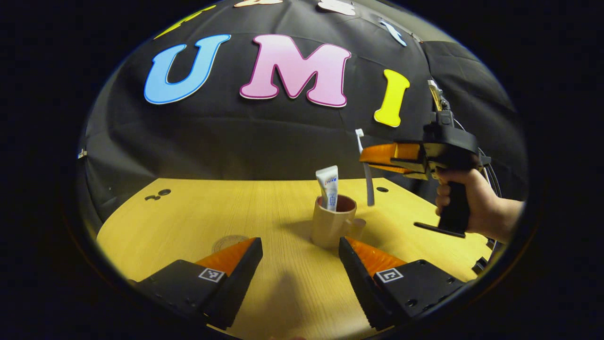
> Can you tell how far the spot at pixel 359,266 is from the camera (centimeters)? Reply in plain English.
Seen from the camera, the spot at pixel 359,266 lies at a depth of 8.7 cm.
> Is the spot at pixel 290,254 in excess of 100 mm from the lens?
yes
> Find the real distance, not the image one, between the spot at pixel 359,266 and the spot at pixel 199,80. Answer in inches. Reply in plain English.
In the real scene, the spot at pixel 359,266 and the spot at pixel 199,80 are separated by 22.7 in, point to point.
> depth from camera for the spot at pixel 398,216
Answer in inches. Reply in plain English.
The depth of the spot at pixel 398,216 is 15.1 in.
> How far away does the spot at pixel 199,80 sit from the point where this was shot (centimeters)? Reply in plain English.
The depth of the spot at pixel 199,80 is 29.3 cm.
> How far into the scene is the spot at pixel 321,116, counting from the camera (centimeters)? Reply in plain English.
The spot at pixel 321,116 sits 47.7 cm from the camera.
